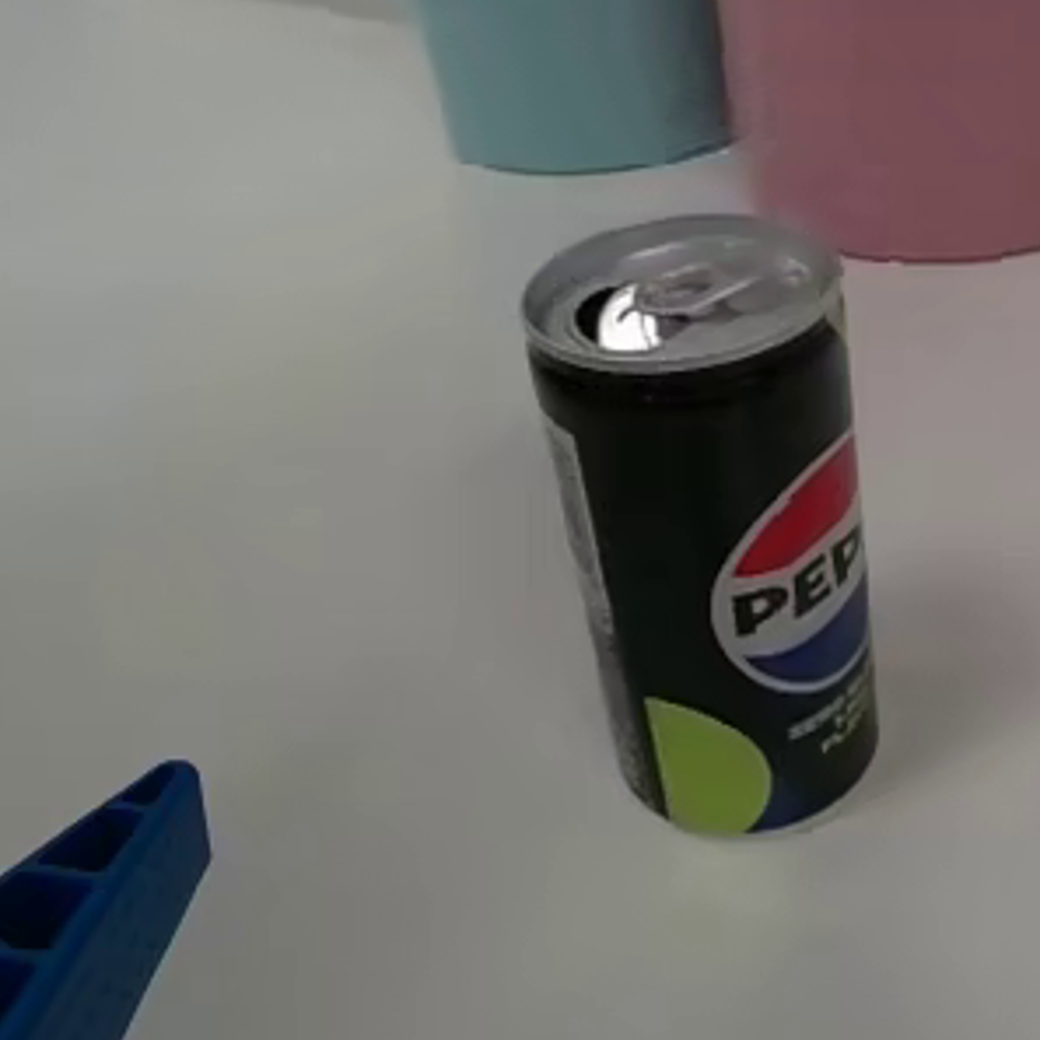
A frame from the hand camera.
Does a 0.03 meters opening suffice to grasp the can across its width?
Answer: no
What's the span of the can along its longest direction?
Answer: 0.111 meters
